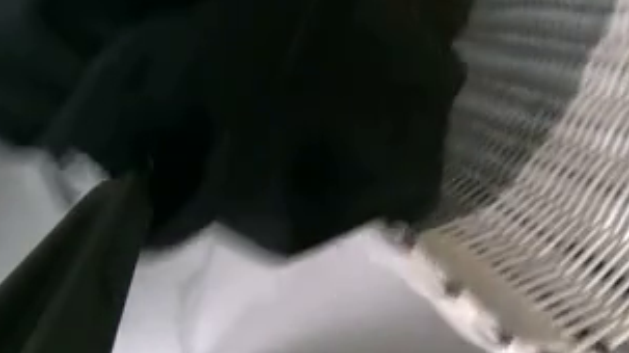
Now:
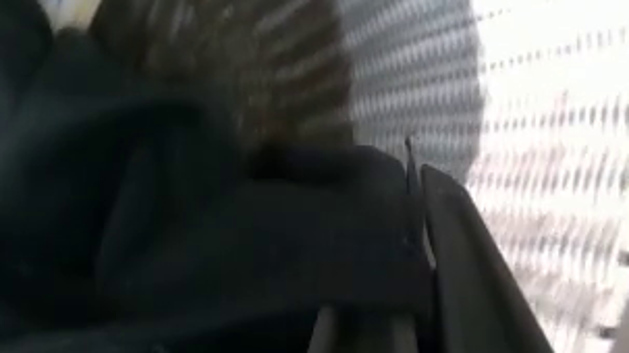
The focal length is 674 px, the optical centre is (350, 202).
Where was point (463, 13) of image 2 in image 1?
out of view
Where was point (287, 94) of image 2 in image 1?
out of view
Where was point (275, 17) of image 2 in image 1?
out of view
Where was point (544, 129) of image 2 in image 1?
out of view
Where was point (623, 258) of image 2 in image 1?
out of view
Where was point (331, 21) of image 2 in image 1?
out of view
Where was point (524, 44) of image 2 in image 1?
out of view
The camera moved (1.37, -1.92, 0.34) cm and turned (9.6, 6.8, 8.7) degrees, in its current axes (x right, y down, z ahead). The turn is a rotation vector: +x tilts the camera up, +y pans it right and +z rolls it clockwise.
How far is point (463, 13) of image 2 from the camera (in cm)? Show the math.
Same point in image 1: out of view, so can't triangulate
Depth by eye ~ 46.7 cm
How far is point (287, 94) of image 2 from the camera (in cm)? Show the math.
Same point in image 1: out of view, so can't triangulate
Depth by eye ~ 62.2 cm
